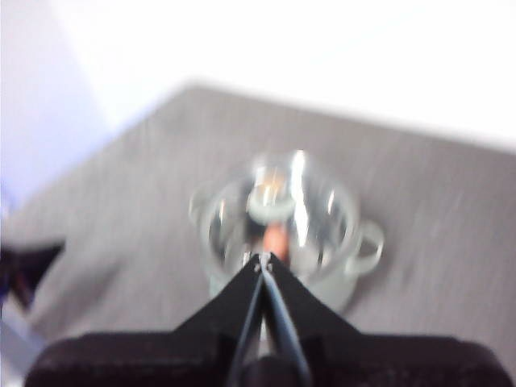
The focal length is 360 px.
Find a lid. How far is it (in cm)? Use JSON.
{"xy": [278, 202], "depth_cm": 49.0}
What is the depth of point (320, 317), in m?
0.086
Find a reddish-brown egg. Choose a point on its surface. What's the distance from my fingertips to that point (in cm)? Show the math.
Where the fingertips would meet: at (264, 262), depth ≈ 13.4 cm
Reddish-brown egg: at (276, 237), depth ≈ 53.7 cm
Ahead = object depth − fingertip depth = 53.7 − 13.4 = 40.3 cm
Right of the fingertips ≈ 1.8 cm
Down from the fingertips ≈ 4.1 cm
Straight-line distance = √(ahead² + right² + down²) = √(40.3² + 1.8² + 4.1²) = 40.5 cm
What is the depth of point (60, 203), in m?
0.821
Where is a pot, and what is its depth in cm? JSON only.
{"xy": [355, 278], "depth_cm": 51.8}
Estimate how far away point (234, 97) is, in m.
1.060
